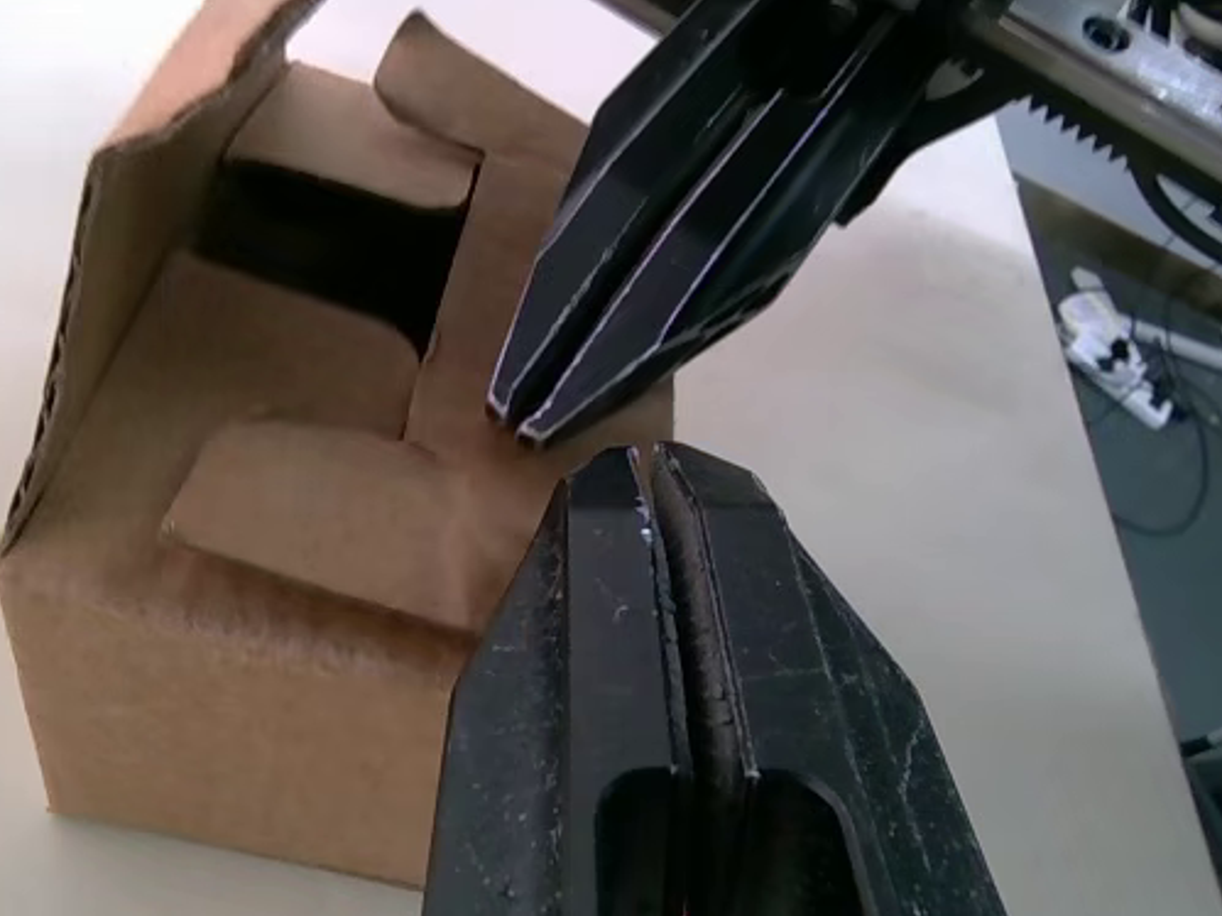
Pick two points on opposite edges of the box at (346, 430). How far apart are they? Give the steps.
Physical size: about 12.1 cm
Edge pixels: (246, 849), (442, 35)
Size in pixels = sqrt((442 - 246)^2 + (849 - 35)^2) = 837 px
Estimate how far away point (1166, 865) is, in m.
0.193
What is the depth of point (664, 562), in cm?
7.4
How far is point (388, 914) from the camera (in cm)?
13.7
